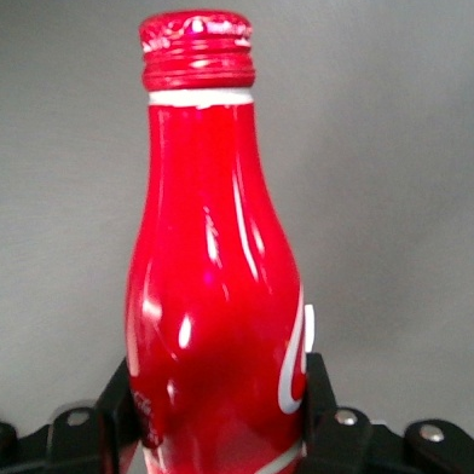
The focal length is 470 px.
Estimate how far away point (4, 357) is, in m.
0.273
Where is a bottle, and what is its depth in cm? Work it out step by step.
Location: (215, 357)
Edges: (130, 262), (291, 255)
Size in the image = sqrt((291 - 130)^2 + (262 - 255)^2) = 161 px
Physical size: about 4.1 cm
Depth = focal length * physical size / size in the image = 470 * 4.1 / 161 = 12.0 cm
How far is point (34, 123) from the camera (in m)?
0.251
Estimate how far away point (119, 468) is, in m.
0.118
